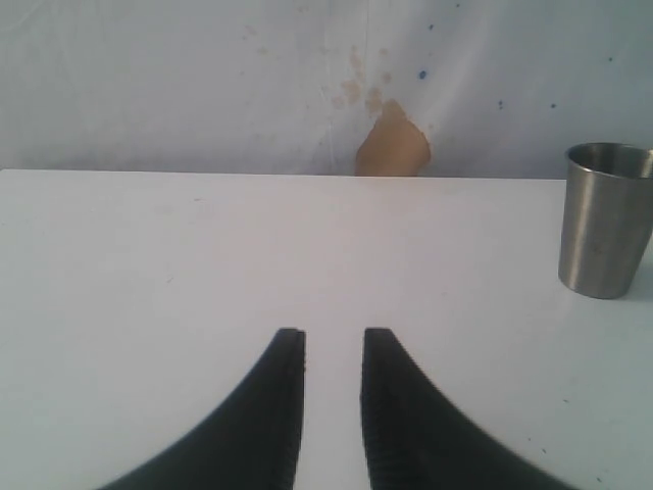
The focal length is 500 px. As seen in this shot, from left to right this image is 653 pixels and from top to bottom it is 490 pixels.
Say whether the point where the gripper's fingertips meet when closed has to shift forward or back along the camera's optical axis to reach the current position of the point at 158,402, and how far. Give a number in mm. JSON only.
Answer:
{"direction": "forward", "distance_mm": 233}

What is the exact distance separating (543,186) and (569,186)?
0.814 ft

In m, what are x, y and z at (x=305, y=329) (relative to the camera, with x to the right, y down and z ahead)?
(-0.016, 0.089, 0.419)

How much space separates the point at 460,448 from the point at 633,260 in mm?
432

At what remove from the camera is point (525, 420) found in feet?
1.090

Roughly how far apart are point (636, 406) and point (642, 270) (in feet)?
0.626

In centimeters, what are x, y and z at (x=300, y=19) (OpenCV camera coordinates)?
(-3.2, -26.3, 65.5)

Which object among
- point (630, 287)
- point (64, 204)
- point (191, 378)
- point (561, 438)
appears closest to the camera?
point (561, 438)

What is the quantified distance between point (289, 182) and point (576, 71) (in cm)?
40.7

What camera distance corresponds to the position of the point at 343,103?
2.329 feet

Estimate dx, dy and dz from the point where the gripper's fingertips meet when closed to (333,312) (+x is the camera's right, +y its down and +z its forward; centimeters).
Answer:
(0.6, 4.7, 31.8)

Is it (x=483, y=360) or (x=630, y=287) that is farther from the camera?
(x=630, y=287)

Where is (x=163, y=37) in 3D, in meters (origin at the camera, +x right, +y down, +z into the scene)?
(-0.216, -0.249, 0.680)

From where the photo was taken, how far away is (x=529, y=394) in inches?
13.82

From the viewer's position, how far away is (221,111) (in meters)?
0.729

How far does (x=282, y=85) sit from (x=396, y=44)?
164 millimetres

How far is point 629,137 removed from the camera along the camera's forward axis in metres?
0.705

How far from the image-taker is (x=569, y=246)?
451 millimetres

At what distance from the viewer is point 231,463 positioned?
0.065 metres

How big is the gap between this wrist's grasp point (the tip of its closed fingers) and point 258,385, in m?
0.034

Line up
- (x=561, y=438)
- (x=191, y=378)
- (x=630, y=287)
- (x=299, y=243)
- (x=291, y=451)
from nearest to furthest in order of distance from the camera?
1. (x=291, y=451)
2. (x=561, y=438)
3. (x=191, y=378)
4. (x=630, y=287)
5. (x=299, y=243)

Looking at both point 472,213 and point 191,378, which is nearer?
point 191,378

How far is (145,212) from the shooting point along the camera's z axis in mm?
632

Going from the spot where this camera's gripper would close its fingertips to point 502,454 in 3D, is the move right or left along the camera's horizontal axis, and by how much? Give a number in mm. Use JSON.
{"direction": "right", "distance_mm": 22}

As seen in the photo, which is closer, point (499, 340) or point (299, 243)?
point (499, 340)

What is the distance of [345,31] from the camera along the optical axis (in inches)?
25.89

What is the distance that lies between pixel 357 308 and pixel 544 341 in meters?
0.152
